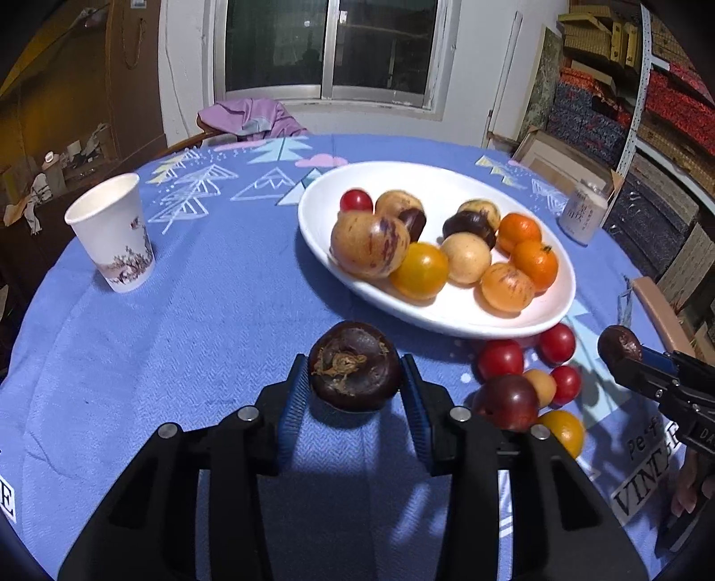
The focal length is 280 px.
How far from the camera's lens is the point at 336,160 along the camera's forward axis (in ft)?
1.246

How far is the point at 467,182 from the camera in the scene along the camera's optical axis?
300mm

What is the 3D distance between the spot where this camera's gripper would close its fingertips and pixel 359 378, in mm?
23

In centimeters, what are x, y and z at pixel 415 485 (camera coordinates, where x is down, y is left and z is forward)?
(9.5, -3.1, 11.0)

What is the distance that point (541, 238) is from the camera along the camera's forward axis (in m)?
0.215

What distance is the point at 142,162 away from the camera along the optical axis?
76.2 cm

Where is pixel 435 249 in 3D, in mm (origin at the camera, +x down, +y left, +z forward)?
(-29, -53, 168)

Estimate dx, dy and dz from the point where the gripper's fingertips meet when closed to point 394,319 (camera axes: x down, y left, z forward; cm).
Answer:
(-1.8, -2.8, 5.2)

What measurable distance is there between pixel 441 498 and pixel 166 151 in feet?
3.642

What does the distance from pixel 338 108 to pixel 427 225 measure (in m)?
1.163

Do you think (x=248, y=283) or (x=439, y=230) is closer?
(x=248, y=283)

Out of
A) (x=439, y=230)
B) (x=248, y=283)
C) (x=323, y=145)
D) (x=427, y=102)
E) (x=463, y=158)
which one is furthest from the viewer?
(x=427, y=102)

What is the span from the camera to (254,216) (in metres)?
0.259

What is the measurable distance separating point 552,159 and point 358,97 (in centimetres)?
102.5

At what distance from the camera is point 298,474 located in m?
0.110

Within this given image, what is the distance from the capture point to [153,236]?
0.230 m

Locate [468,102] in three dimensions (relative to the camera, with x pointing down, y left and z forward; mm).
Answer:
(-993, -593, 1074)

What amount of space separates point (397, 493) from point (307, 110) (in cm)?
138.4

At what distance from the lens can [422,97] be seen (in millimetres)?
1148

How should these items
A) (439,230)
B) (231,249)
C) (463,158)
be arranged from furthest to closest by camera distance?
(463,158), (439,230), (231,249)

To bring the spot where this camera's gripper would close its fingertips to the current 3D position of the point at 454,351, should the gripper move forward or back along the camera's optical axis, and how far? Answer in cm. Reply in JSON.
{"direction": "forward", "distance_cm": 3.8}

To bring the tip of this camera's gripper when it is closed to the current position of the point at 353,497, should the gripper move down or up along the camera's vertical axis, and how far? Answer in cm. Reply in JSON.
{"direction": "down", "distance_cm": 6.2}

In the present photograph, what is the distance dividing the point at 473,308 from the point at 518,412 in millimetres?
93

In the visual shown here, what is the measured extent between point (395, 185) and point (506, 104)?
139.9 cm

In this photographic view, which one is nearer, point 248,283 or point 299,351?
point 299,351

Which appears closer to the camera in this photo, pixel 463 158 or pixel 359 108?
pixel 463 158

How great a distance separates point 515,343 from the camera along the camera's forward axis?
0.143 metres
